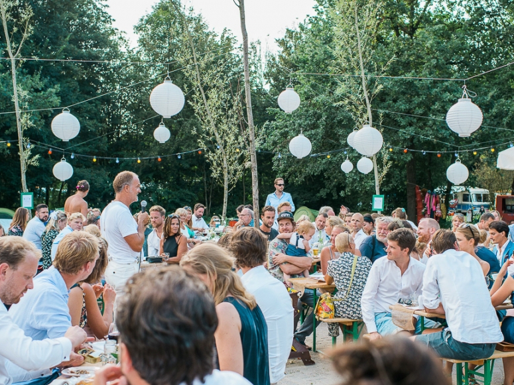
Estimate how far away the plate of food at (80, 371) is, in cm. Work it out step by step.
Opposite edges: (61, 372), (99, 368)
Real size ≈ 19.3 cm
Apparent size = √((99 - 61)² + (372 - 368)²) = 38 px
Focal length ≈ 490 px
Depth = focal length × real size / apparent size = 490 × 19.3 / 38 = 248.9 cm
